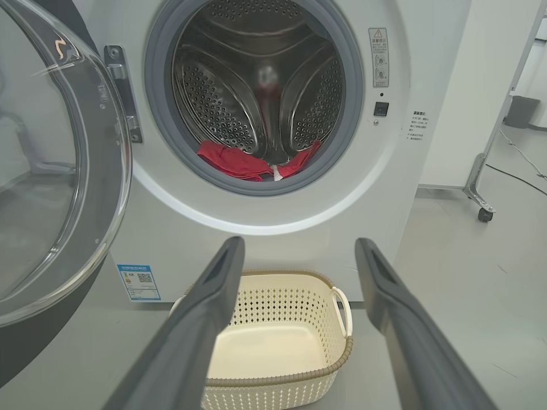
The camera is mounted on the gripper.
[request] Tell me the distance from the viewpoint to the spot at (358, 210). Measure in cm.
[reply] About 52.6 centimetres.
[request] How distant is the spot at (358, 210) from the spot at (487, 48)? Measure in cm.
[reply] It comes to 89.8 centimetres.
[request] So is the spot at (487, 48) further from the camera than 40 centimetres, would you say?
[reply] yep
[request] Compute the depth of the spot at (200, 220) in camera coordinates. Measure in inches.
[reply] Close to 21.4 inches.
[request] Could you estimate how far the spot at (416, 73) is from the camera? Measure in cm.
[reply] Maybe 40.1 centimetres.
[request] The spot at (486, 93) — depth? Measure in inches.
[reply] Estimated at 38.6 inches.
